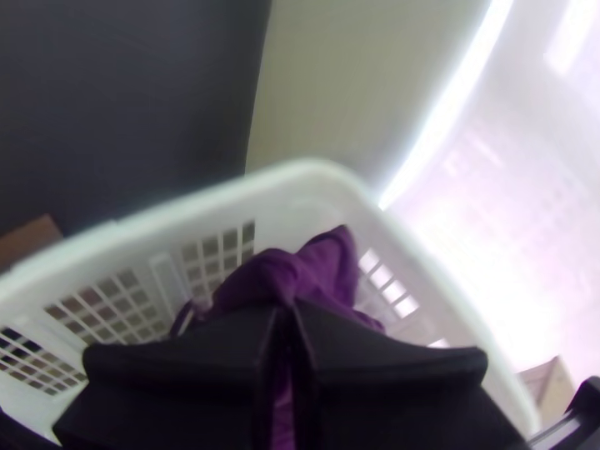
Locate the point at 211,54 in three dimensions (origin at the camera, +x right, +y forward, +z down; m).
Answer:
(-0.233, 0.654, -0.464)

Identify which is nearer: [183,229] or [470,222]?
[183,229]

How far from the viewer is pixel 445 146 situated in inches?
17.37

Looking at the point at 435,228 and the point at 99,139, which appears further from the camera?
the point at 99,139

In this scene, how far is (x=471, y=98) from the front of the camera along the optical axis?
36.8 cm

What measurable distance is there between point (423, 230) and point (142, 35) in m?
0.76

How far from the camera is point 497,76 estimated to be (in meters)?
0.31

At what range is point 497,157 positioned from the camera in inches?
14.46

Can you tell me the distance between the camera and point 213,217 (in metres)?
0.25

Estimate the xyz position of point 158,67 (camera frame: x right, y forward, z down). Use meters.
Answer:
(-0.350, 0.584, -0.404)

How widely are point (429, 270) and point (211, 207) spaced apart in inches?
8.14

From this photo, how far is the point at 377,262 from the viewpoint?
286 millimetres

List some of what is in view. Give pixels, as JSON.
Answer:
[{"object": "bunched purple t-shirt", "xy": [307, 271]}]

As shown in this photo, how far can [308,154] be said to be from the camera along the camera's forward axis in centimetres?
75.6

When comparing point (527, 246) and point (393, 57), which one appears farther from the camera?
point (393, 57)

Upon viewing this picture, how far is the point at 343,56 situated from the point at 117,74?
0.53 m

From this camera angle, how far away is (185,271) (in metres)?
0.27

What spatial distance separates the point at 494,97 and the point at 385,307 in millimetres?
353
